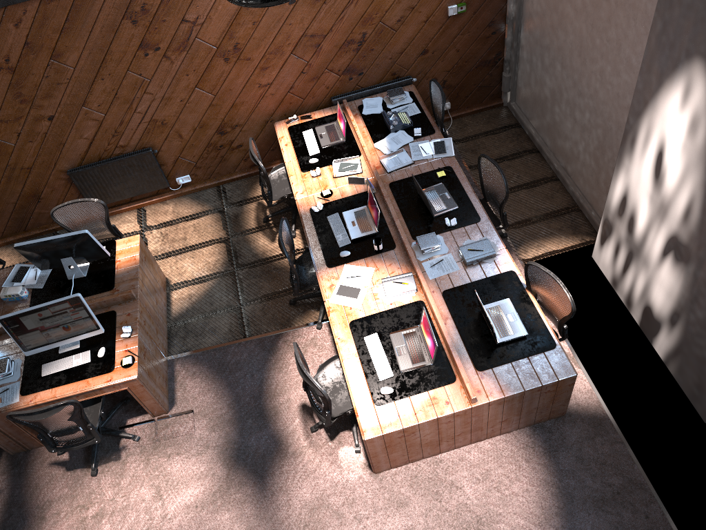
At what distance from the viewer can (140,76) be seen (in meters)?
6.53

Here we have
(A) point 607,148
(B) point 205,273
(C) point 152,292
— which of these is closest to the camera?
(A) point 607,148

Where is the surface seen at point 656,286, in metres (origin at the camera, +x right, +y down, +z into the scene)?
(2.54, 0.18, 5.11)

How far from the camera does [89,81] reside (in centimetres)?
642

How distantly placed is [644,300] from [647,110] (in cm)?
173

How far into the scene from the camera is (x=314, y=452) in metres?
5.41

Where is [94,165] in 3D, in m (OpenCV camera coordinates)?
(-3.00, -1.15, 7.10)

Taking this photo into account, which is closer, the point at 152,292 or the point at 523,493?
the point at 523,493

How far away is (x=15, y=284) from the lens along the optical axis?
6167mm

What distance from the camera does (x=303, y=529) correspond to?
5.01m

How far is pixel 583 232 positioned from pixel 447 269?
193 centimetres

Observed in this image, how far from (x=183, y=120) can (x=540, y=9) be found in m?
4.10

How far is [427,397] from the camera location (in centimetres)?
479

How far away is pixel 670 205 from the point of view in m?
4.59

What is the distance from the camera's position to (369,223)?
596 centimetres

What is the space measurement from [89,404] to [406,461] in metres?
2.87

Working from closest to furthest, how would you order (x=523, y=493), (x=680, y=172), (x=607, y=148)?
(x=680, y=172) < (x=523, y=493) < (x=607, y=148)

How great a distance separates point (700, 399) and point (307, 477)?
3.31 meters

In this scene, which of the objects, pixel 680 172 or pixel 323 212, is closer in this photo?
pixel 680 172

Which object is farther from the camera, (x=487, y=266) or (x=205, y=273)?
(x=205, y=273)

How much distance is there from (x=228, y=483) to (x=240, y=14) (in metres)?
4.59

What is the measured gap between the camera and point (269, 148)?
7.65m

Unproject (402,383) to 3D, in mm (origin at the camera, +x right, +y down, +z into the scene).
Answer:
(395, 946, 4894)
